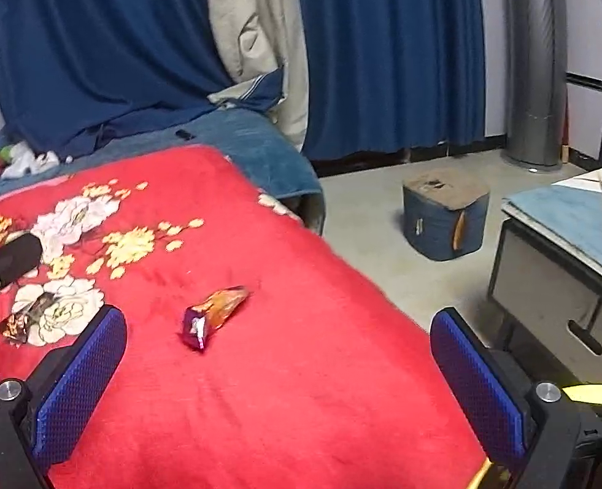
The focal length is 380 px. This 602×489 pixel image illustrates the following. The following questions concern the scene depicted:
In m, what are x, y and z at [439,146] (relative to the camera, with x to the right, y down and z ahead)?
(0.859, -0.587, 2.158)

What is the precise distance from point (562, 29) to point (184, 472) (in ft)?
8.107

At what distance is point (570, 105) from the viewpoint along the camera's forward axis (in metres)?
1.836

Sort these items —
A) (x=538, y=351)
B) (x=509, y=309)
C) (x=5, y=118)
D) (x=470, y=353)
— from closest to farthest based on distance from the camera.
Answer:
(x=470, y=353), (x=538, y=351), (x=509, y=309), (x=5, y=118)

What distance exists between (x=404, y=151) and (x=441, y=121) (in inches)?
11.67

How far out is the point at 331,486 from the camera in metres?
0.175

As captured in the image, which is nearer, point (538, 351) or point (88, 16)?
point (538, 351)

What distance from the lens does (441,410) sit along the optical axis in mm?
215

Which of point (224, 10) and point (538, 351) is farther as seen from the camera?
point (224, 10)

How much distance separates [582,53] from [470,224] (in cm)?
154.8

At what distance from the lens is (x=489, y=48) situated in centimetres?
187.9

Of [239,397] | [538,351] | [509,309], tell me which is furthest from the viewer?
[509,309]

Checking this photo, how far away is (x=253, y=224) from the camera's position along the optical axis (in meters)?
0.427

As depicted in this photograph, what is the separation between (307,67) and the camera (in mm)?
1745

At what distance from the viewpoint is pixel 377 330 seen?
279 millimetres

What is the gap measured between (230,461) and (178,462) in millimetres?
31

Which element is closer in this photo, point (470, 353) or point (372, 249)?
point (470, 353)

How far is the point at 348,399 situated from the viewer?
226 millimetres

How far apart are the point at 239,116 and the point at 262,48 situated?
0.410 m

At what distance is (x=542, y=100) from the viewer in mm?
1754

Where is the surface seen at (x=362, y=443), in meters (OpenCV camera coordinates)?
(0.037, 0.118, 0.198)

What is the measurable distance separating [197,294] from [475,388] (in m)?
0.290

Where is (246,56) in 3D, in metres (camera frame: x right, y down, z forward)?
(-0.232, -0.825, 1.495)
